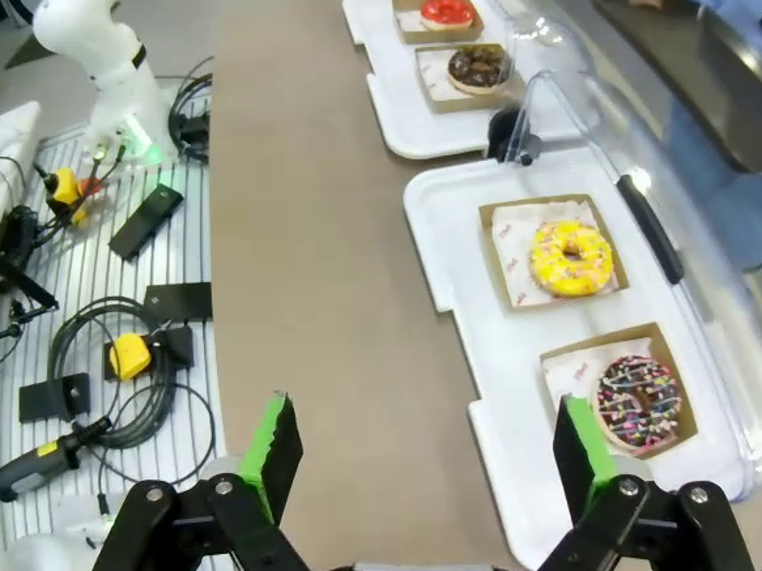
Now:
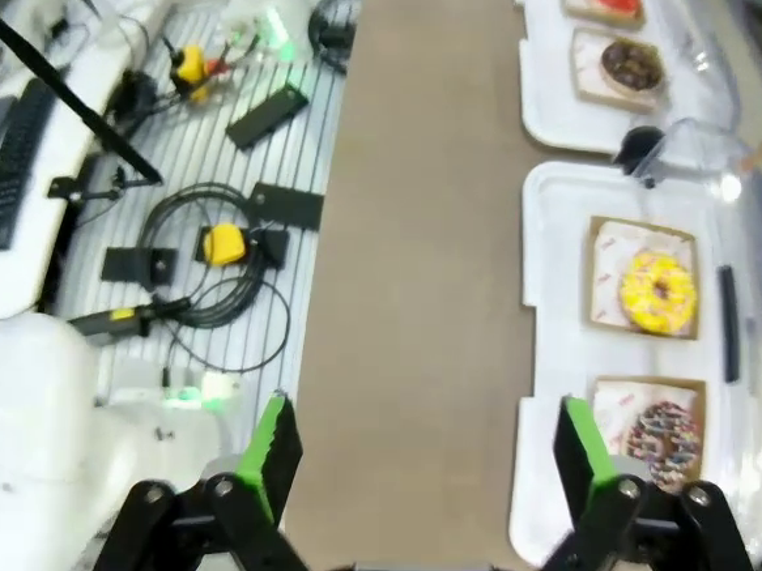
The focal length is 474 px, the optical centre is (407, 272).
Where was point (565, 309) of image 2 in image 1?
[483, 304]
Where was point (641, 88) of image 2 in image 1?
[492, 83]
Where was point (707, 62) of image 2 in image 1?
[547, 25]
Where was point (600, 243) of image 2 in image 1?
[497, 233]
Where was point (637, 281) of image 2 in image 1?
[545, 252]
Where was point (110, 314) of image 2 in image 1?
[36, 452]
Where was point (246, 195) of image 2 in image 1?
[140, 301]
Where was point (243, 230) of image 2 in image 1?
[144, 336]
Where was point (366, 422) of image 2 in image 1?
[312, 484]
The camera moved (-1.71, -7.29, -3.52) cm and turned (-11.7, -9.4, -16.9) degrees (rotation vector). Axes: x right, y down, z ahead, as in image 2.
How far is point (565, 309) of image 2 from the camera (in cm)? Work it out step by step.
In image 1: (483, 304)
Lens distortion: small
Corrected for the turn = (483, 304) rotated by (11.7, 9.4, 16.9) degrees = (566, 241)
Disparity in y = 241 - 309 = -68 px
Pixels from centre = 241 - 272 = -31 px
Depth = (focal length * move down - pixels from centre * move ahead) / disparity = (474 * (-7.29) - (-31) * (-3.52)) / (-68) = (-3455.46 - 109.12) / (-68) = -3564.58 / (-68) = 52.4 cm
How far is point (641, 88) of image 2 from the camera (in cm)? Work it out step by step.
In image 1: (492, 83)
Lens distortion: too large to triangulate
Depth: about 58.6 cm
